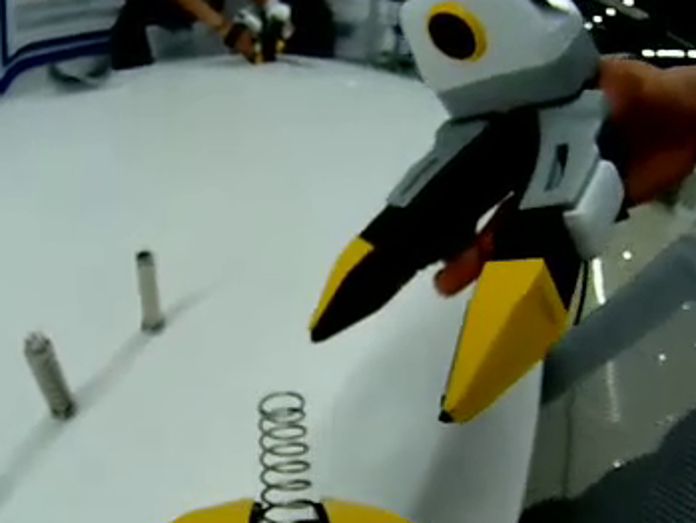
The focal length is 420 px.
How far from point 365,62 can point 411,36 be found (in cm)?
224.9

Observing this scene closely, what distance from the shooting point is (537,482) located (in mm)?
241

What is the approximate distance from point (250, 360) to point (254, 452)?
2.63 inches

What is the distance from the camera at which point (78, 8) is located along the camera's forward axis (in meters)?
1.719

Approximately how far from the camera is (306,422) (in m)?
0.226

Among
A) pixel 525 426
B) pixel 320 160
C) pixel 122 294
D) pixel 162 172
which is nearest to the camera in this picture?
pixel 525 426

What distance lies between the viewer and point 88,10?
179.0 cm

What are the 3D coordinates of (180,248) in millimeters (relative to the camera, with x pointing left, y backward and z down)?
(142, -343, -13)

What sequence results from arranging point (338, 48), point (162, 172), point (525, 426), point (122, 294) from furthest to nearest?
point (338, 48) > point (162, 172) > point (122, 294) > point (525, 426)

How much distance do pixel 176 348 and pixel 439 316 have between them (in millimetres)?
201

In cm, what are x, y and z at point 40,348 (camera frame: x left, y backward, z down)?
(14.4, -15.9, 3.9)

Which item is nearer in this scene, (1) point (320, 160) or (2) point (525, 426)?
(2) point (525, 426)

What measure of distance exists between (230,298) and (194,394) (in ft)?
0.299

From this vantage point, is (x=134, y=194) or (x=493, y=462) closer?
(x=493, y=462)

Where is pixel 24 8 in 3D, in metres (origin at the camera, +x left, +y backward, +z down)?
(1.548, -1.408, -1.378)

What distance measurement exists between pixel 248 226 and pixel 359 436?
0.772 ft

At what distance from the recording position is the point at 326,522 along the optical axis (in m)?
0.088

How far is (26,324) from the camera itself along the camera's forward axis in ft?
0.765

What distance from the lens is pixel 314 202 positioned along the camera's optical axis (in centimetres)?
45.9

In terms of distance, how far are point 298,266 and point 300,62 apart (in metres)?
1.352

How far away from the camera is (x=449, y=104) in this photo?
189mm

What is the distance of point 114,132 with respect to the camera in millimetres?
576

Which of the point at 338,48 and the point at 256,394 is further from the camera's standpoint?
the point at 338,48
